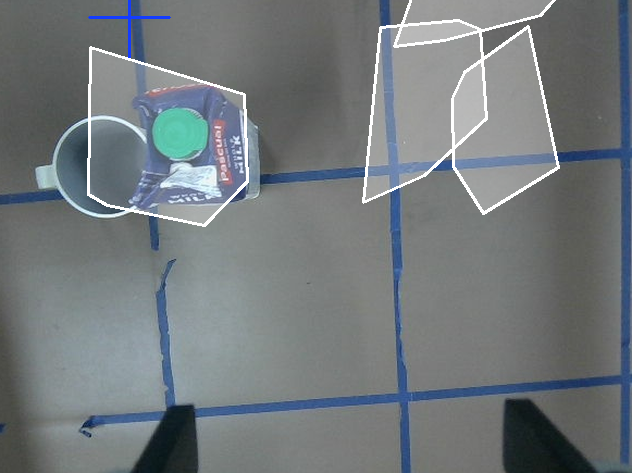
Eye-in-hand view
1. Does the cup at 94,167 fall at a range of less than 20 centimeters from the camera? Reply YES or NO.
NO
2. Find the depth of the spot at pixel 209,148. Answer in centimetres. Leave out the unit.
31.6
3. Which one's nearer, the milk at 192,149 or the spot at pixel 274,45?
milk at 192,149
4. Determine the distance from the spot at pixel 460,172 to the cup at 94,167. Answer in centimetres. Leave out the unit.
35.6
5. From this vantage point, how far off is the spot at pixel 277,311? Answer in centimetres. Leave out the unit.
52.4
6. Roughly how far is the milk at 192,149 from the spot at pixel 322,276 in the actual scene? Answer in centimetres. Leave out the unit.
24.7
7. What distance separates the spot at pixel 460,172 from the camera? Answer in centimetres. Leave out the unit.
51.3
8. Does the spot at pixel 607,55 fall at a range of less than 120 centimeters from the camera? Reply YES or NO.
YES
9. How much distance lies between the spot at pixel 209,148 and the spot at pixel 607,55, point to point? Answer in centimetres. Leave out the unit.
42.3
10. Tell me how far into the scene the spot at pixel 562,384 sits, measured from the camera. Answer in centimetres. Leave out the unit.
54.1
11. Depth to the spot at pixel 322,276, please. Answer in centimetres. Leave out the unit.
52.1
